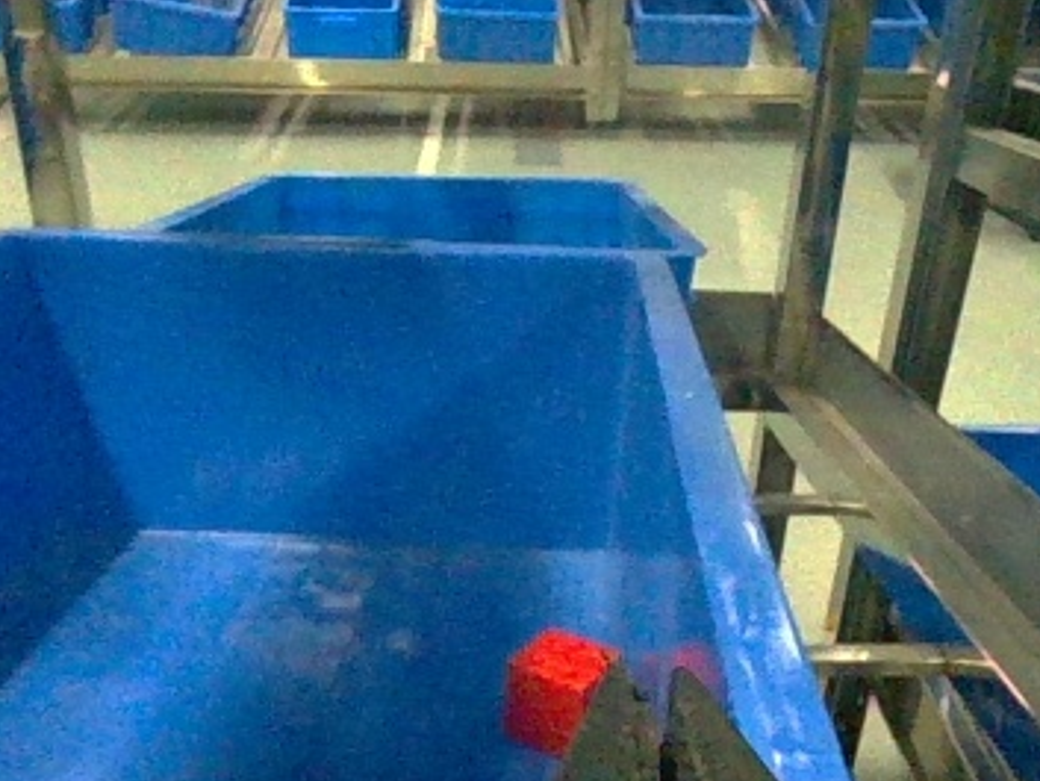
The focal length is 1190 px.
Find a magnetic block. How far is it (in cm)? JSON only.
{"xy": [561, 688], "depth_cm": 47.4}
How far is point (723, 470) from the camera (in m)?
0.33
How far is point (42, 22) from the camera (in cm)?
93.3
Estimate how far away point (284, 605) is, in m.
0.60
